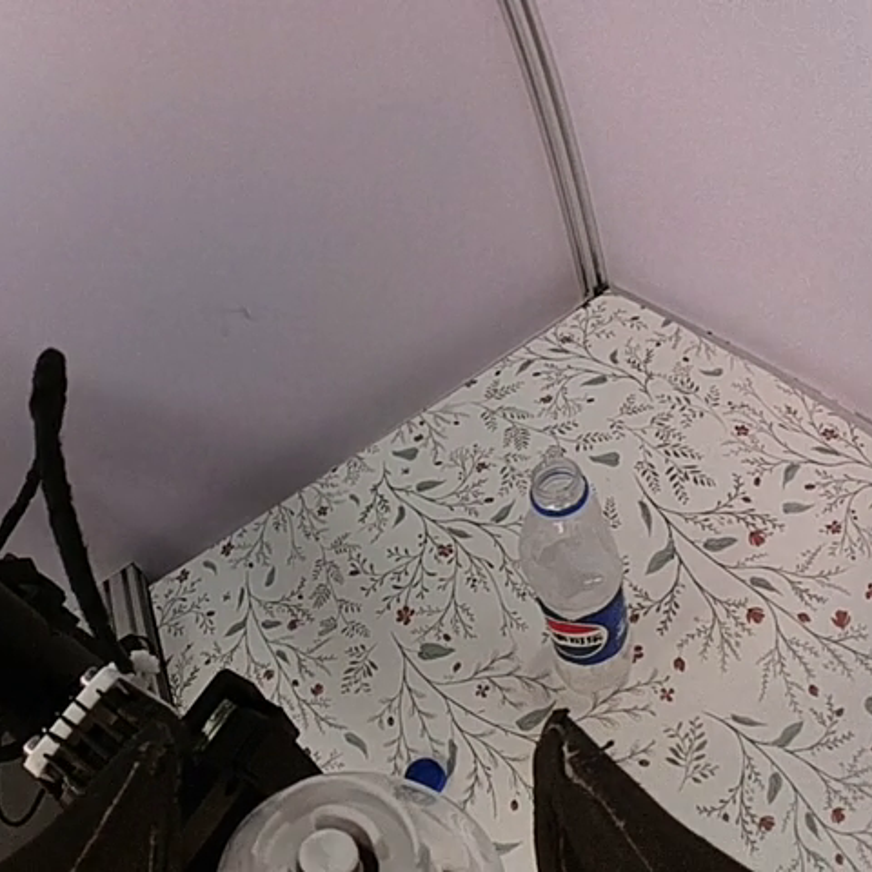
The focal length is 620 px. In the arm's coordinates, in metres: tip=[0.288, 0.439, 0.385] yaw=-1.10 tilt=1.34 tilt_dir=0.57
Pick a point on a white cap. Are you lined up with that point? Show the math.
White cap: pixel (331, 849)
Going straight down, the gripper lands at: (371, 761)
Offset right in the picture ≈ -0.006 m
Offset up in the picture ≈ -0.016 m
Picture right, in the arm's axes = (cos(yaw), sin(yaw)) = (cos(-1.10), sin(-1.10)) = (0.454, -0.891)
Picture up, in the arm's axes = (-sin(yaw), cos(yaw)) = (0.891, 0.454)
Move = offset right * picture right + offset up * picture up = -0.006 * (0.454, -0.891) + (-0.016) * (0.891, 0.454) = (-0.017, -0.002) m
New position = tip + move = (0.288, 0.439) + (-0.017, -0.002) = (0.271, 0.437) m
Distance to move = sqrt((-0.017)^2 + (-0.002)^2) = 0.017 m
Lined up (within 0.02 m)? 0.017 < 0.02, so yes
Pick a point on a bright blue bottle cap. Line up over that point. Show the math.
Bright blue bottle cap: pixel (436, 772)
Going straight down, the gripper lands at: (371, 761)
Offset right in the picture ≈ -0.083 m, ignoring height (the point only appears right of the landing spot because of the viewpoint)
Offset up in the picture ≈ 0.122 m
Picture right, in the arm's axes = (cos(yaw), sin(yaw)) = (cos(-1.10), sin(-1.10)) = (0.454, -0.891)
Picture up, in the arm's axes = (-sin(yaw), cos(yaw)) = (0.891, 0.454)
Move = offset right * picture right + offset up * picture up = -0.083 * (0.454, -0.891) + 0.122 * (0.891, 0.454) = (0.071, 0.129) m
New position = tip + move = (0.288, 0.439) + (0.071, 0.129) = (0.359, 0.568) m
Distance to move = sqrt(0.071^2 + 0.129^2) = 0.147 m
Lined up before the move (within 0.02 m)? 0.147 >= 0.02, so no
